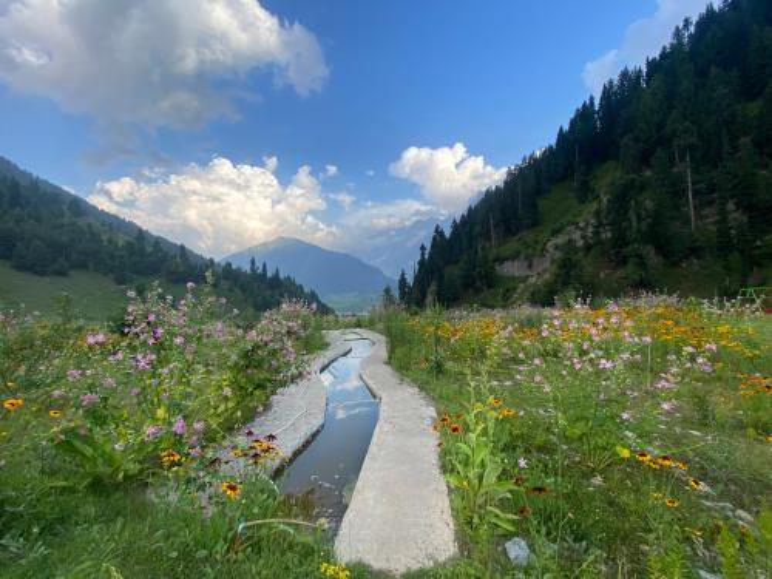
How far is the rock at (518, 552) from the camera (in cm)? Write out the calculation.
Edges: (517, 536), (517, 564)
Physical size ≈ 19.8 cm
Size in the image = 564 - 536 = 28 px
Focal length ≈ 410 px
Distance from the camera = focal length · physical size / size in the image = 410 · 19.8 / 28 = 289.9 cm
